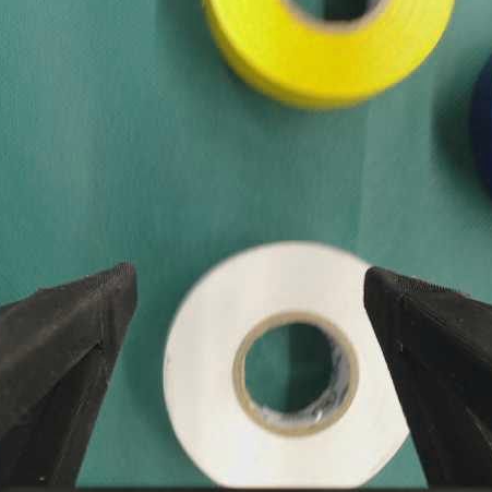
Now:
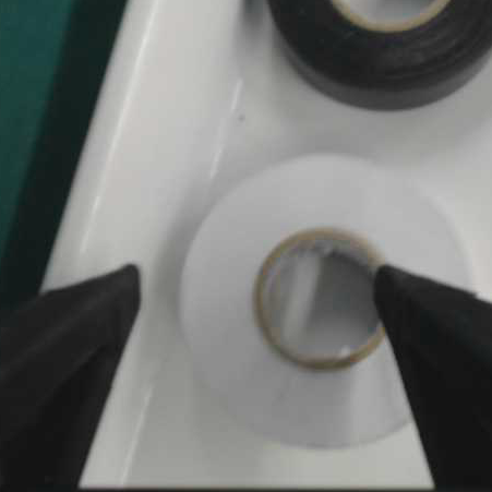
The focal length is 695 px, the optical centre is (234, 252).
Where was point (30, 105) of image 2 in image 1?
out of view
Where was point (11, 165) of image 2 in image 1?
out of view
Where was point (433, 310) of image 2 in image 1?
on the gripper
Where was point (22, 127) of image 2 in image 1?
out of view
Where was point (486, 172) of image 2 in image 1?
out of view
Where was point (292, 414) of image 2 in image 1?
out of view
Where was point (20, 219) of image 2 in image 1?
out of view
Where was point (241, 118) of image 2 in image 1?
out of view
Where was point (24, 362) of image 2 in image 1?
on the gripper
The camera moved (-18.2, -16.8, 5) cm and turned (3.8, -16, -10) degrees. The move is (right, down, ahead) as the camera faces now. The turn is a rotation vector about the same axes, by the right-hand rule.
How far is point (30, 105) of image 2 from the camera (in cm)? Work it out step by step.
Match in image 1: out of view, so can't triangulate
Depth by eye ≈ 21.7 cm
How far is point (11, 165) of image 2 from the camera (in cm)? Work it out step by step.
Match in image 1: out of view, so can't triangulate
Depth by eye ≈ 21.5 cm
